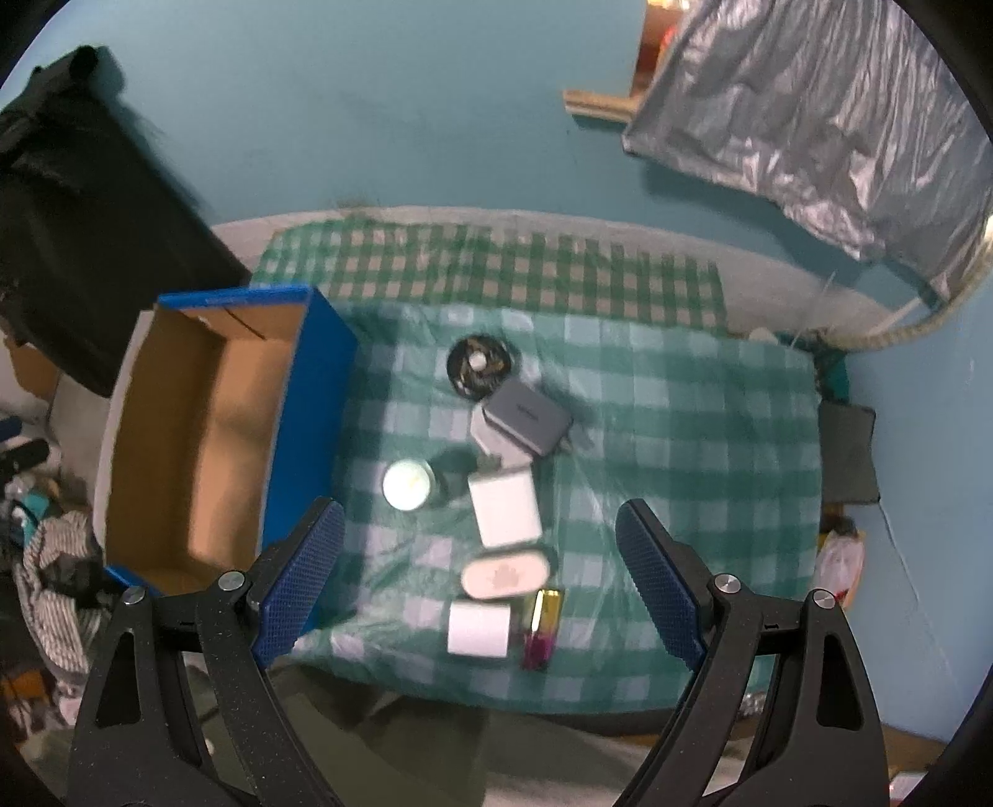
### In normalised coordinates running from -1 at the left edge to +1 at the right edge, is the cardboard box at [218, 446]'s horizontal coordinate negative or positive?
negative

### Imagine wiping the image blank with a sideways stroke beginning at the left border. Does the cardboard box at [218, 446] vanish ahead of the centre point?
yes

